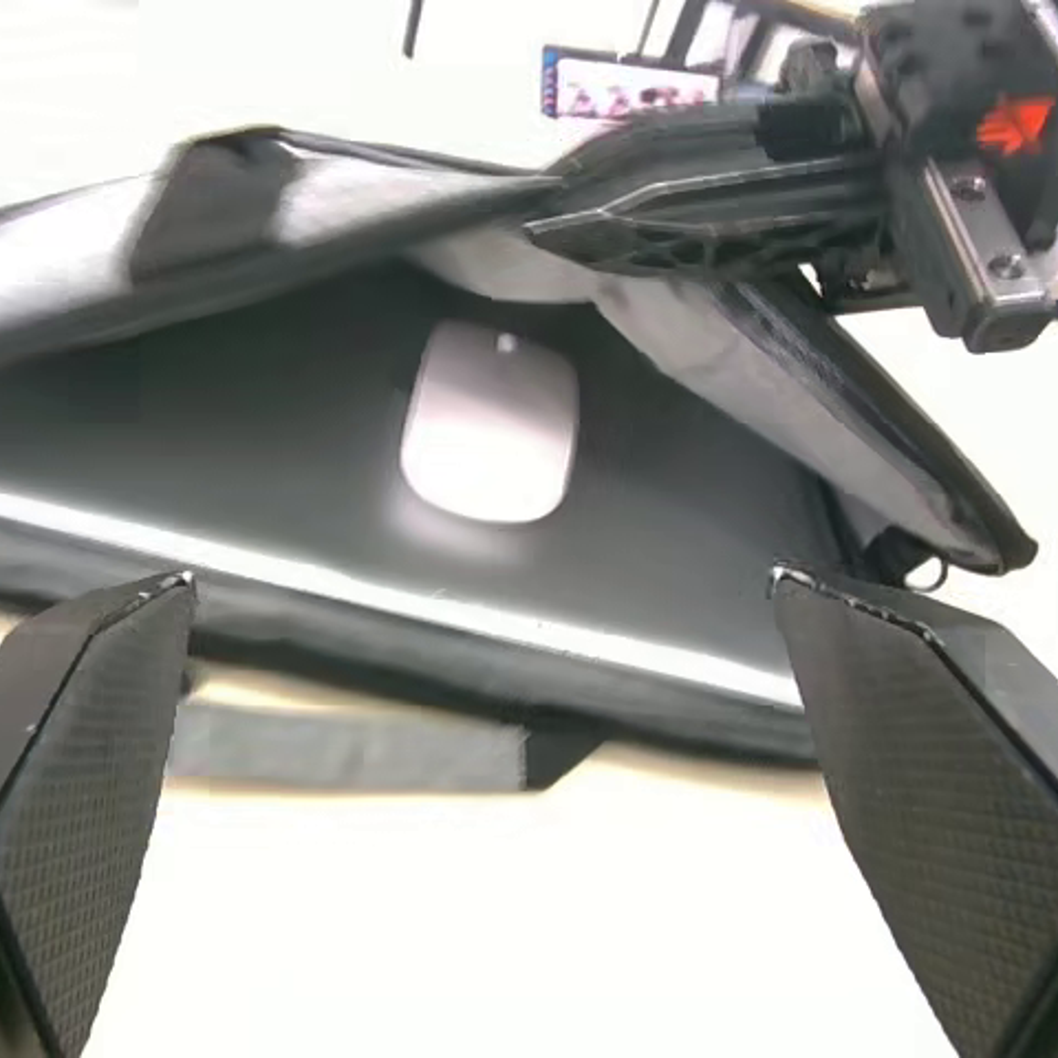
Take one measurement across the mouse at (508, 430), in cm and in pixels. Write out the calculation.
True span ≈ 6.1 cm
Endpoints: (408, 405), (575, 447)
Span in the image = √((575 − 408)² + (447 − 405)²) = 172 px
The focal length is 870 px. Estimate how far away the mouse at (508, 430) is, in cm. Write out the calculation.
Distance from the camera = focal length × true span / span in the image = 870 × 6.1 / 172 = 30.9 cm
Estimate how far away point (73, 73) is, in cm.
55.3
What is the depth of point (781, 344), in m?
0.231
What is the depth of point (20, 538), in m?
0.240
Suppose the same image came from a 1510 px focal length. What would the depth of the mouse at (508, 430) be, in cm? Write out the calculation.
Distance from the camera = focal length × true span / span in the image = 1510 × 6.1 / 172 = 53.6 cm
